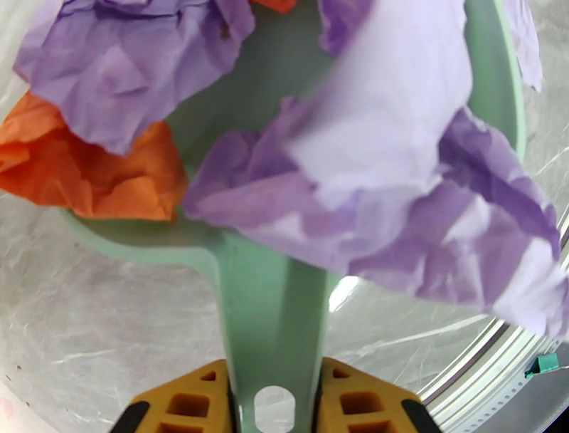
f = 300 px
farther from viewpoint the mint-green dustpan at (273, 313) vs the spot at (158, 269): the spot at (158, 269)
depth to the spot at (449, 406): 215mm
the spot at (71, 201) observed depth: 62mm
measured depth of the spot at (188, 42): 61mm
